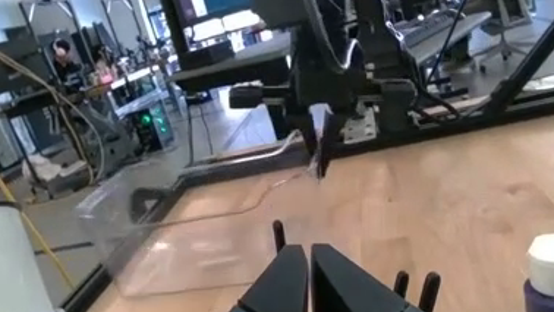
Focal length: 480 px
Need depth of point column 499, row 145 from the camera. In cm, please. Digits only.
64.3
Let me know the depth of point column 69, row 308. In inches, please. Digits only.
18.9
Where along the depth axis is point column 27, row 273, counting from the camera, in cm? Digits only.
24.3
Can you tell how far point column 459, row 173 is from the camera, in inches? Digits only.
23.4
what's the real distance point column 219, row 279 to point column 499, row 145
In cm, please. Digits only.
41.2
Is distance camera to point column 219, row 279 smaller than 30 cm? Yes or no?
no
